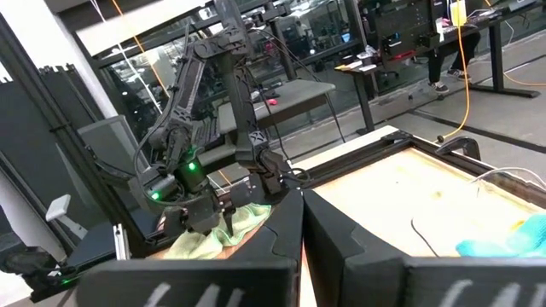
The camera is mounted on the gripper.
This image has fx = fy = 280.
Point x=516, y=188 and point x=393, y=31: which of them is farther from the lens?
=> point x=393, y=31
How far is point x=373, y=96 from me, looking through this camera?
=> ~12 ft
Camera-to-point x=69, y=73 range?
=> ~10 ft
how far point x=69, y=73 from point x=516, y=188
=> ~12 ft
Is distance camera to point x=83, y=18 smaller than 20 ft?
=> yes
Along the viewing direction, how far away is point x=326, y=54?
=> ~12 ft
